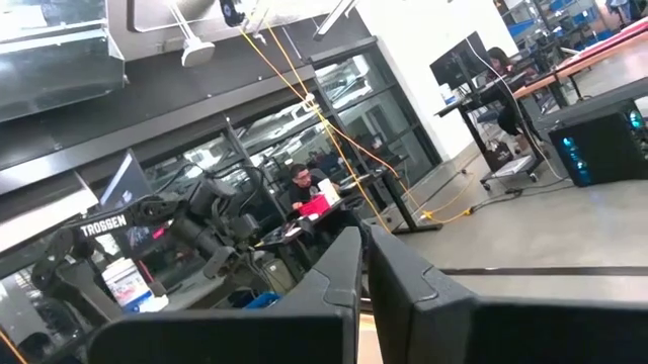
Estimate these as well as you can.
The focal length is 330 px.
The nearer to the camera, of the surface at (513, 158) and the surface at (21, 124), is the surface at (21, 124).
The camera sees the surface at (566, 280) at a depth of 5.9 ft.
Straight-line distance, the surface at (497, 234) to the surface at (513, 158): 4.4 ft.
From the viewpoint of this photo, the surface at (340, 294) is 0.2 ft away.
